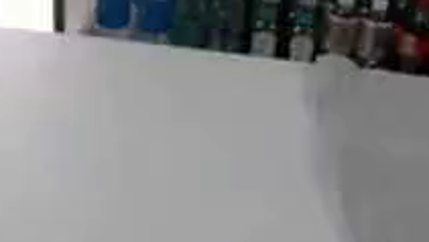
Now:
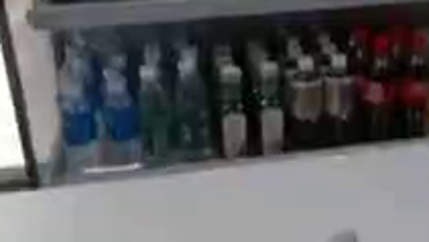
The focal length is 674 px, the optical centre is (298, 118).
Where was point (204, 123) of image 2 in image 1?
[235, 35]
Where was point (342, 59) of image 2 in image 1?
[384, 5]
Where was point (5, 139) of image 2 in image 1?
[39, 2]
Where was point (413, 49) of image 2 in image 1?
out of view
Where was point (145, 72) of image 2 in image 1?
out of view
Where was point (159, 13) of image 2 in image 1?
out of view
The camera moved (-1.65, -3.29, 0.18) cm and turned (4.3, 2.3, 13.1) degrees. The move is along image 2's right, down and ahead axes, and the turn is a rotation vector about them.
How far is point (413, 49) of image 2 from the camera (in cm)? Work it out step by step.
Same point in image 1: out of view, so can't triangulate
Depth ~ 132.4 cm
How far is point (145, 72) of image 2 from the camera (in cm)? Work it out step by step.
Same point in image 1: out of view, so can't triangulate
Depth ~ 122.3 cm
